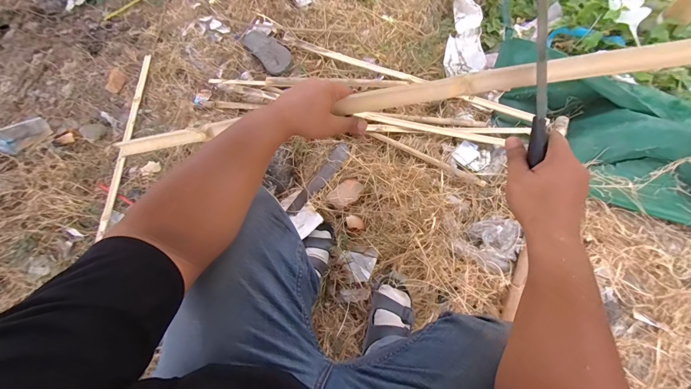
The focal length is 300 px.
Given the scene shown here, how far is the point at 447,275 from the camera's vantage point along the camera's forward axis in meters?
0.751

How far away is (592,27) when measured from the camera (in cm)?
103.6

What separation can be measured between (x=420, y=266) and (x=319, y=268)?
0.862 feet

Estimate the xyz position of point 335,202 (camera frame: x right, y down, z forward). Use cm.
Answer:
(-2.7, 2.3, 83.6)

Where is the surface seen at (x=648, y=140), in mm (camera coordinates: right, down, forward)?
(831, -147, 822)

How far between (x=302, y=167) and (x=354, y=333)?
0.480 m

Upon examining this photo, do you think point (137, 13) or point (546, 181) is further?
point (137, 13)

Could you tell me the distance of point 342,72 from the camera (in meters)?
1.067

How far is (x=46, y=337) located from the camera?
12.23 inches

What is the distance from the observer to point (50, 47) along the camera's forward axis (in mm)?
1145

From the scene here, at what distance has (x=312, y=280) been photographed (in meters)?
0.643

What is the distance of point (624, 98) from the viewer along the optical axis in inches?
33.61

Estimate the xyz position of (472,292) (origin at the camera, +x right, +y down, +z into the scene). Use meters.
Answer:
(0.308, 0.236, 0.725)

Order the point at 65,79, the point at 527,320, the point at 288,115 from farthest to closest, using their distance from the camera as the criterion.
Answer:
the point at 65,79
the point at 288,115
the point at 527,320

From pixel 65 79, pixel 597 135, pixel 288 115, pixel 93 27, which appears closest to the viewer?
pixel 288 115

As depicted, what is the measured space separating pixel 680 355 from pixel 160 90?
62.54 inches

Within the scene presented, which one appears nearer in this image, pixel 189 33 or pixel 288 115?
pixel 288 115

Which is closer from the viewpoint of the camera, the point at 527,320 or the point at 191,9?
the point at 527,320

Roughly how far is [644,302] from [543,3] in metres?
1.029

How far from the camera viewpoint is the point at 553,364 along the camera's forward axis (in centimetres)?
27.4

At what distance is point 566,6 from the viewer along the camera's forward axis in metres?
1.056

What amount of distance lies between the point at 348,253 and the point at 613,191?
28.49 inches

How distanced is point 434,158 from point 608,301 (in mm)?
532
